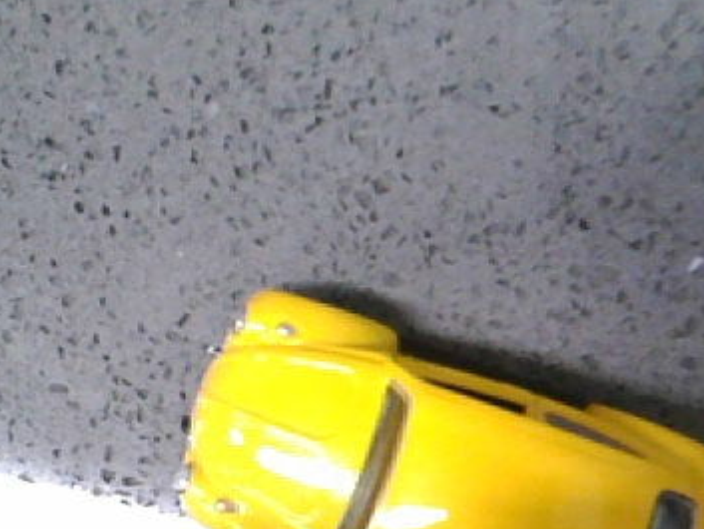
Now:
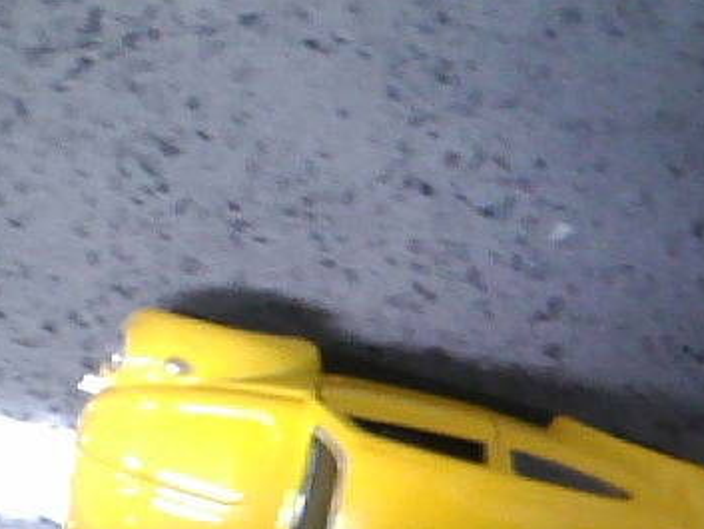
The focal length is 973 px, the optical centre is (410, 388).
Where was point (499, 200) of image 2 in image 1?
[644, 236]
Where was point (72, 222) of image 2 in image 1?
[300, 241]
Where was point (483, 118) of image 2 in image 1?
[631, 170]
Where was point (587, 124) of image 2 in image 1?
out of view
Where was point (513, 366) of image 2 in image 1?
[653, 374]
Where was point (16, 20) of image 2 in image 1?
[268, 88]
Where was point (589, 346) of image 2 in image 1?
out of view
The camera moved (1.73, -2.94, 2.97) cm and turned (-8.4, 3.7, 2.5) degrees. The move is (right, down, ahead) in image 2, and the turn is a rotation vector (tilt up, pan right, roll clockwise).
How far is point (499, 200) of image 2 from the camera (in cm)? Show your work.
Same point in image 1: (644, 236)
Lens distortion: small
Corrected for the turn = (644, 236) rotated by (8.4, -3.7, -2.5) degrees = (575, 79)
Disparity in y = 79 - 200 = -121 px
Pixels from centre = 79 - 388 = -309 px
Depth = (focal length * move down - pixels from centre * move ahead) / disparity = (973 * (-2.94) - (-309) * 2.97) / (-121) = (-2860.62 - (-917.73)) / (-121) = -1942.89 / (-121) = 16.1 cm
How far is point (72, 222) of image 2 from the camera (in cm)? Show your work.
Same point in image 1: (300, 241)
Lens distortion: small
Corrected for the turn = (300, 241) rotated by (8.4, -3.7, -2.5) degrees = (221, 95)
Disparity in x = 221 - 72 = 149 px
Pixels from centre = 221 - 410 = -189 px
Depth = (focal length * move right - pixels from centre * move ahead) / disparity = (973 * 1.73 - (-189) * 2.97) / 149 = (1683.29 - (-561.33)) / 149 = 2244.62 / 149 = 15.1 cm
